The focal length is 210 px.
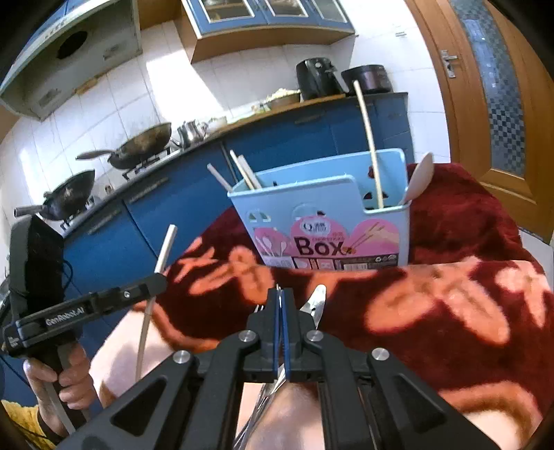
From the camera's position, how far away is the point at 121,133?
798 millimetres

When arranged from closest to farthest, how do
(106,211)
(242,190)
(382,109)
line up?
1. (242,190)
2. (106,211)
3. (382,109)

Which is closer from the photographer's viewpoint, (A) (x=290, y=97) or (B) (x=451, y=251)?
(B) (x=451, y=251)

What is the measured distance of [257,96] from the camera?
108.0cm

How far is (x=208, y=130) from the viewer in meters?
0.812

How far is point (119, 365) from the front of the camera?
18.9 cm

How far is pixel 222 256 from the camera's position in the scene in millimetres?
369

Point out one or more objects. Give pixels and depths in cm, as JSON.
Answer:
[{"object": "pale spoon", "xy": [421, 177], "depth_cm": 12.4}]

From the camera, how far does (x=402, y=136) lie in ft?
3.514

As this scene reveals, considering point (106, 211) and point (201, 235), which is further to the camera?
point (106, 211)

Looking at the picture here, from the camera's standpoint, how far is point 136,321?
263 millimetres

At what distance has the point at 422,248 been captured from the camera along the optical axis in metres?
0.216

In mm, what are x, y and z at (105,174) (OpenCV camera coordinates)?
(-936, -359, 827)

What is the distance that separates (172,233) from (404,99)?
153.9 cm

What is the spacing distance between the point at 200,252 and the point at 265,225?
8.46 inches

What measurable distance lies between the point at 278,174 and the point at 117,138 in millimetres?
1113

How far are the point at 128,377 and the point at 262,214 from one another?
0.864 feet

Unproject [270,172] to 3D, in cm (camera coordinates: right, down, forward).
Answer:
(-0.8, -8.6, 25.7)
